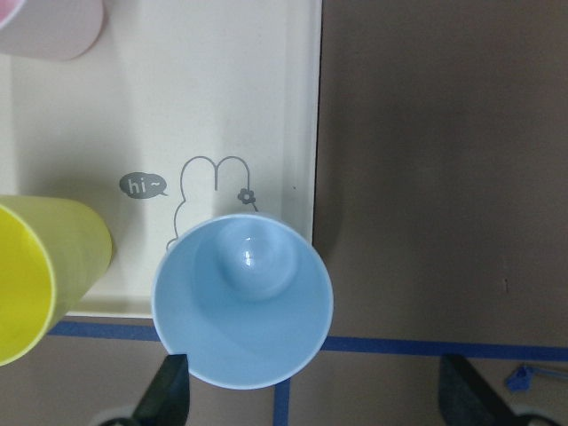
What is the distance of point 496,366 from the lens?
0.888 ft

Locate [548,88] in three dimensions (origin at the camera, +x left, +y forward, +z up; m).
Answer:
(-0.157, 0.245, 0.076)

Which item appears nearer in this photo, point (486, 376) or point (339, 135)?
point (339, 135)

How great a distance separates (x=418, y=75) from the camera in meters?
0.244

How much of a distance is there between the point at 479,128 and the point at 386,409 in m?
0.191

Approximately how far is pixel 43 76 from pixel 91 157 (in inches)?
2.10

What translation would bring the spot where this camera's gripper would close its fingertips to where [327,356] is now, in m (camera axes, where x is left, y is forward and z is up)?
(-0.015, 0.110, -0.035)

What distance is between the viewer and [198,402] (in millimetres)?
275

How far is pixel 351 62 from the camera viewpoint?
24.3 centimetres

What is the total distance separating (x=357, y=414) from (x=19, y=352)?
204 mm

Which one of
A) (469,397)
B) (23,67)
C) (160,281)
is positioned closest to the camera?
(469,397)

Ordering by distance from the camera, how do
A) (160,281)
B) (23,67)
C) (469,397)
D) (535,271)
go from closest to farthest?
1. (469,397)
2. (160,281)
3. (23,67)
4. (535,271)

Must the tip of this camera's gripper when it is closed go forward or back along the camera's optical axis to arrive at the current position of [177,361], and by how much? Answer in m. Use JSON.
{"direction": "back", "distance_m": 0.023}

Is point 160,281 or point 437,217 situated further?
point 437,217

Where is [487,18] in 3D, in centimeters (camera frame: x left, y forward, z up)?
(-11.7, 23.9, 11.5)

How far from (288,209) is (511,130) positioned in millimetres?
143

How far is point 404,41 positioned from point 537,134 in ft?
0.324

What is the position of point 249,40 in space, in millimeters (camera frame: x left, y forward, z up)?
(21, 239, 101)

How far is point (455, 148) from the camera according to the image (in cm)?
25.0

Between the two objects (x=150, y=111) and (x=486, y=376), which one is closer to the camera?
(x=150, y=111)

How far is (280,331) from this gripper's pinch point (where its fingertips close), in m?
0.056

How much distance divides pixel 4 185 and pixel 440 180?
26.6 centimetres

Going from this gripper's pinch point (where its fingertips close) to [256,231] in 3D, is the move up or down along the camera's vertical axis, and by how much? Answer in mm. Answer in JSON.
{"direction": "up", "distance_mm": 47}

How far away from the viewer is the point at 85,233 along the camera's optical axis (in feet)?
0.709

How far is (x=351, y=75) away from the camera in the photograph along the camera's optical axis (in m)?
0.244

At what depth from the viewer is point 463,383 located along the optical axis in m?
0.126

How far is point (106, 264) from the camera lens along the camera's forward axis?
244mm
